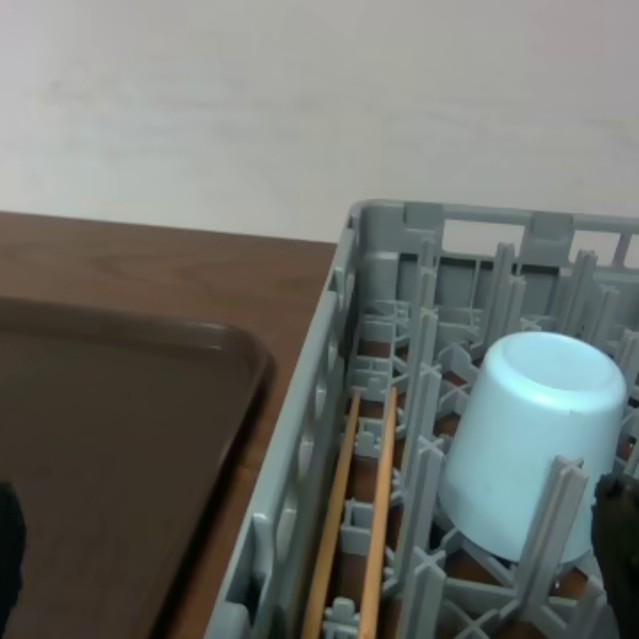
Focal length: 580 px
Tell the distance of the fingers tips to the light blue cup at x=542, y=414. Roughly 0.165 m.
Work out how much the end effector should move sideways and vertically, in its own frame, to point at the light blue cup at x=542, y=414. 0.097 m right and 0.059 m down.
